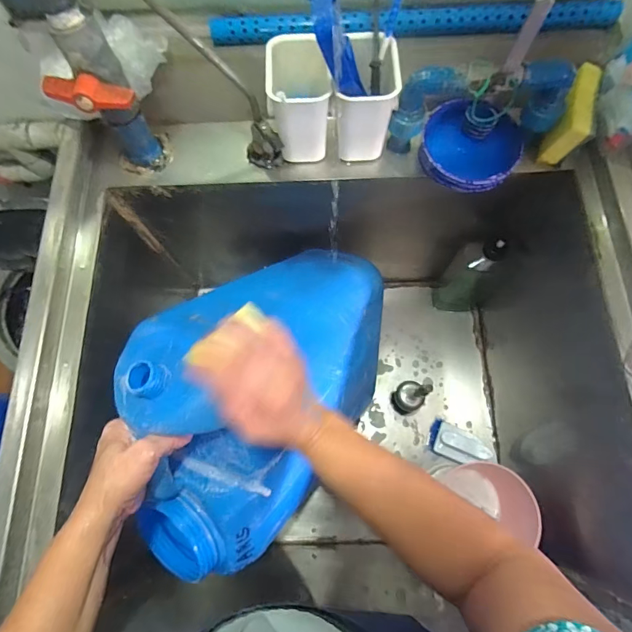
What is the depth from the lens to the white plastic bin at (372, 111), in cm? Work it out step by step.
Edges: (370, 32), (343, 161)
True size across the line of sight ≈ 15.8 cm
Size in pixels = √((370 - 343)² + (161 - 32)²) = 132 px
Focal length ≈ 400 px
Depth = focal length × true size / size in pixels = 400 × 15.8 / 132 = 47.9 cm
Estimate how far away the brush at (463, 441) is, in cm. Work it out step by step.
Edges: (430, 428), (494, 460)
True size across the line of sight ≈ 13.3 cm
Size in pixels = √((494 - 430)² + (460 - 428)²) = 72 px
Depth = focal length × true size / size in pixels = 400 × 13.3 / 72 = 73.9 cm
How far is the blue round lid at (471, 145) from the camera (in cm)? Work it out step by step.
Edges: (419, 145), (523, 145)
True size across the line of sight ≈ 13.3 cm
Size in pixels = 523 - 419 = 104 px
Depth = focal length × true size / size in pixels = 400 × 13.3 / 104 = 51.2 cm
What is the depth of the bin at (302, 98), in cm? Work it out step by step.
Edges: (300, 33), (300, 163)
True size across the line of sight ≈ 15.6 cm
Size in pixels = 163 - 33 = 130 px
Depth = focal length × true size / size in pixels = 400 × 15.6 / 130 = 48.0 cm
